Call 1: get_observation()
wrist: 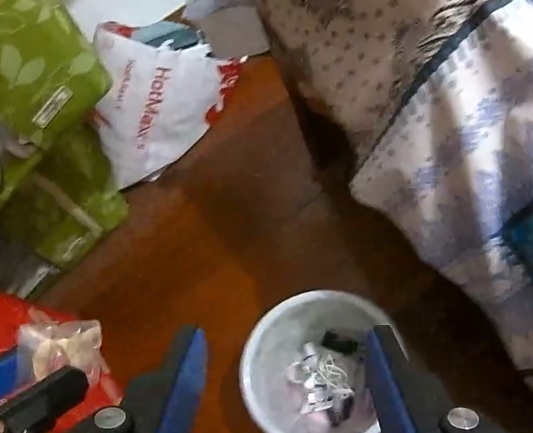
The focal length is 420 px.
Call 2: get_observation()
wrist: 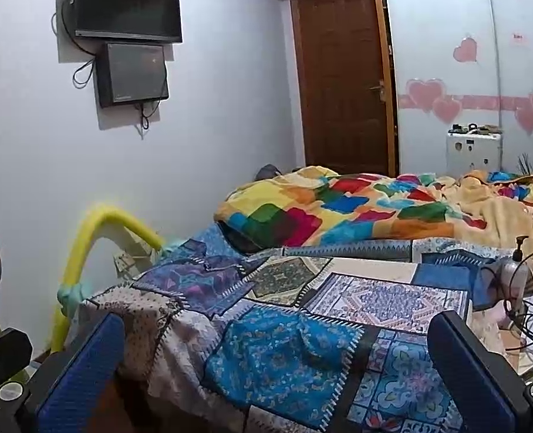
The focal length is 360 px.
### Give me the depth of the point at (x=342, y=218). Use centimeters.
It's roughly 110.2 cm from the lens.

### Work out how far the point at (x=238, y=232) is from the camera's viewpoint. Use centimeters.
Close to 117.9 cm.

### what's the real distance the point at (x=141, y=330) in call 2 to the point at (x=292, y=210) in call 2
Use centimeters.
My estimate is 64.1 cm.

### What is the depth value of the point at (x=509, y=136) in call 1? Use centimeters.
Estimated at 21.9 cm.

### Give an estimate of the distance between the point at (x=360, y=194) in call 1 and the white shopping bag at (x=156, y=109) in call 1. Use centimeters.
About 52.0 cm apart.

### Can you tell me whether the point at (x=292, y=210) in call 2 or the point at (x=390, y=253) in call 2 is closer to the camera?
Going with the point at (x=390, y=253) in call 2.

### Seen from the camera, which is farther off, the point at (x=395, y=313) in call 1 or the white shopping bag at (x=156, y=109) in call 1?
It would be the white shopping bag at (x=156, y=109) in call 1.

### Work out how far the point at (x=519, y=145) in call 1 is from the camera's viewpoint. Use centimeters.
It's 21.4 cm away.

